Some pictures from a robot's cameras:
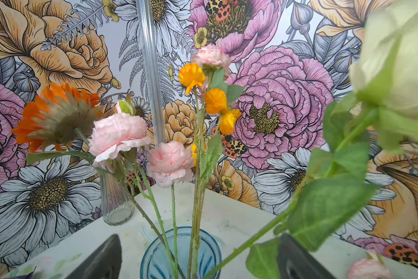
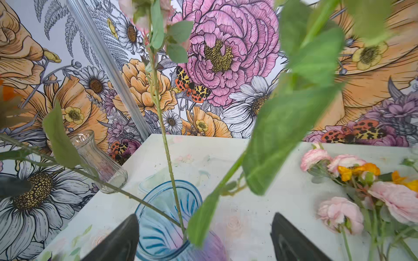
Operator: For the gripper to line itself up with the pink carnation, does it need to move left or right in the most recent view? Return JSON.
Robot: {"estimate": "right"}
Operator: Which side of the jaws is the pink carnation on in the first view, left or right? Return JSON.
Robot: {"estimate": "left"}
